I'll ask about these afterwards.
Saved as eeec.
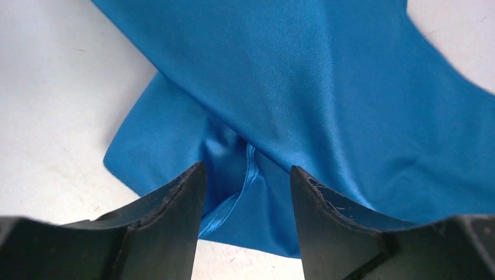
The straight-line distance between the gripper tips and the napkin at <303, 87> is 7cm.
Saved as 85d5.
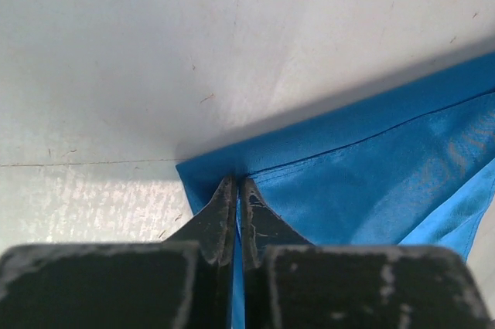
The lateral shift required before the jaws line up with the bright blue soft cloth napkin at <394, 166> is 9cm to the right.
